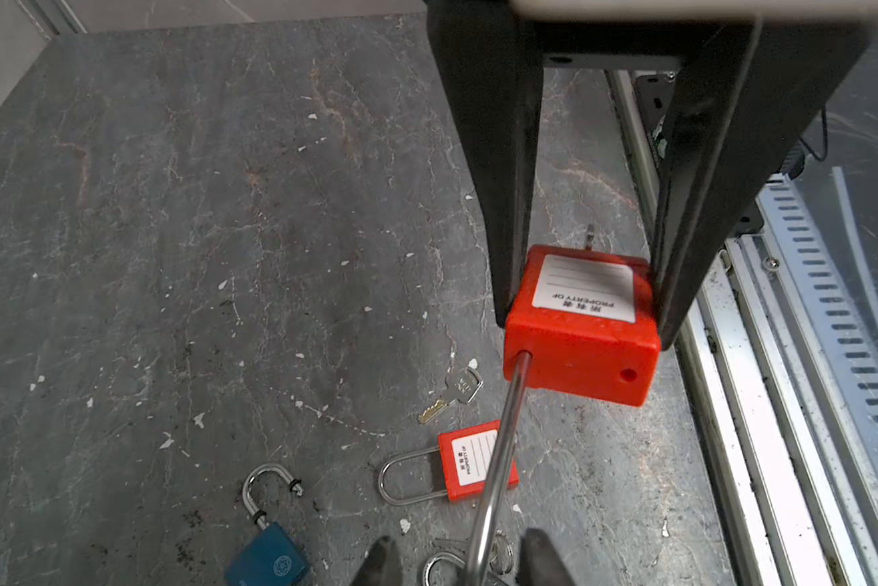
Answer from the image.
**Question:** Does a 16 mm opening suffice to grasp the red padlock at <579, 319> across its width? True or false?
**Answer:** false

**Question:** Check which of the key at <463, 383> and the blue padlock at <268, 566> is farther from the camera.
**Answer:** key

